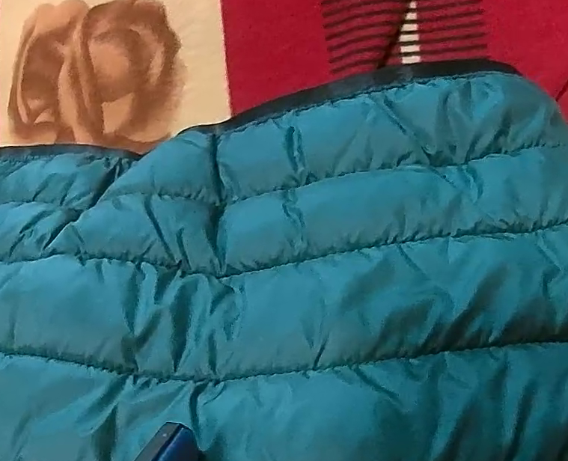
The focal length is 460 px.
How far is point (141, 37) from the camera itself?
32.5cm

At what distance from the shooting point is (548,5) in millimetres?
238

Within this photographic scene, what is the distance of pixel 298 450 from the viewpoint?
11.1 cm

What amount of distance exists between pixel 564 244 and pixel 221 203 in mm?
132

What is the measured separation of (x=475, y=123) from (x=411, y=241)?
5.5 cm

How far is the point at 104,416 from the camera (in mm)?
132

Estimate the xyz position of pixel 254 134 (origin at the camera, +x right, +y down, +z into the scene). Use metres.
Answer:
(-0.014, -0.044, 0.210)

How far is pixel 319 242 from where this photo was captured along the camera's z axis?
0.155 meters

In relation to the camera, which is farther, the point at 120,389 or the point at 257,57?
the point at 257,57

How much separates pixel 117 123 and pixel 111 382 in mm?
254

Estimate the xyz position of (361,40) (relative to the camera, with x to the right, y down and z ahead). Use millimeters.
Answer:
(44, -124, 279)

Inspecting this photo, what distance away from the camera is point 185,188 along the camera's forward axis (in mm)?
198

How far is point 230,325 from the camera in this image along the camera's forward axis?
5.73 inches

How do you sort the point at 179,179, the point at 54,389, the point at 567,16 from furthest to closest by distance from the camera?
1. the point at 567,16
2. the point at 179,179
3. the point at 54,389

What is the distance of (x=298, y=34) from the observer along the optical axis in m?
0.291

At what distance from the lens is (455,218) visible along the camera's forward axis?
140 mm

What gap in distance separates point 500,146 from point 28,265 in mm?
195

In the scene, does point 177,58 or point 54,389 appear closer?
point 54,389

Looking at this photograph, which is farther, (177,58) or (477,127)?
(177,58)

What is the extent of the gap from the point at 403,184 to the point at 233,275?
6.7cm

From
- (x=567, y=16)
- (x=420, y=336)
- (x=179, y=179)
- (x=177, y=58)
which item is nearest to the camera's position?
(x=420, y=336)

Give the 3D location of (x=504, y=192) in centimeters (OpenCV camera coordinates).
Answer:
(7.1, -1.4, 13.9)
